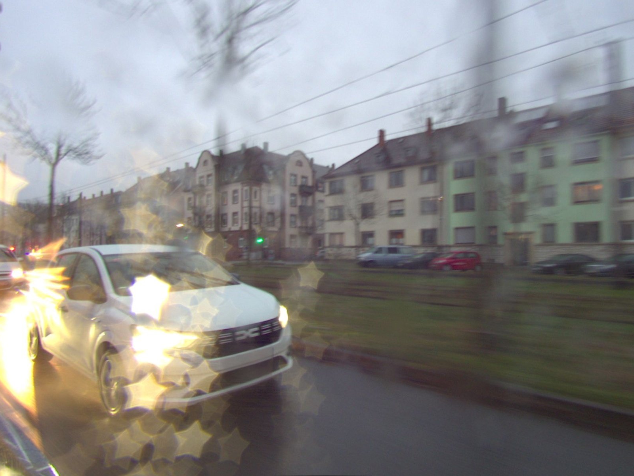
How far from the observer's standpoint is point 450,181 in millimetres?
38297

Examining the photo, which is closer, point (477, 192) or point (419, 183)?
point (477, 192)

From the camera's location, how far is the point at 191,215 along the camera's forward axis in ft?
232

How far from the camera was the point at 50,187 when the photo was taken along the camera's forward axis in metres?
17.8

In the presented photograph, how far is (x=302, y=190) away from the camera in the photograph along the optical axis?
66.3m

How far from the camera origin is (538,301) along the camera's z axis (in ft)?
30.7

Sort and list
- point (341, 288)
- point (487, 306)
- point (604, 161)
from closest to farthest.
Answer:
1. point (487, 306)
2. point (341, 288)
3. point (604, 161)

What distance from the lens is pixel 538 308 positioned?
8213 mm

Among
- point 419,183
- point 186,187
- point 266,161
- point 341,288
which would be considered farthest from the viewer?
point 186,187

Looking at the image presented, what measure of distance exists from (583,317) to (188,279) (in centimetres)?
698

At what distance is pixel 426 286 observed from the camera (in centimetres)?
1358

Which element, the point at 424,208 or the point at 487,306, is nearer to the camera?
the point at 487,306

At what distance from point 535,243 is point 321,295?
29062 millimetres

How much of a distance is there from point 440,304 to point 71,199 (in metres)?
56.9

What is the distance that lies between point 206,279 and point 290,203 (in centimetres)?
6043

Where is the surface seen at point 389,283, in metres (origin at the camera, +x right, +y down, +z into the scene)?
(2.88, 1.72, 15.58)

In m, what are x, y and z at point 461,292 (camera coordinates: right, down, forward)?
(4.19, 1.55, 11.36)

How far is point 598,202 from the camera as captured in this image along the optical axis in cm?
3016

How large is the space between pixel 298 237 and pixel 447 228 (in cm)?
3215

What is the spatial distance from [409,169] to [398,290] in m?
31.2

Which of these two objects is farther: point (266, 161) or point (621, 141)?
point (266, 161)

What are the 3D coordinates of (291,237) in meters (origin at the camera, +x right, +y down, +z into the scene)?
(-4.19, -0.18, 65.17)

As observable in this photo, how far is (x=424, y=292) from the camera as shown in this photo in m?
11.7
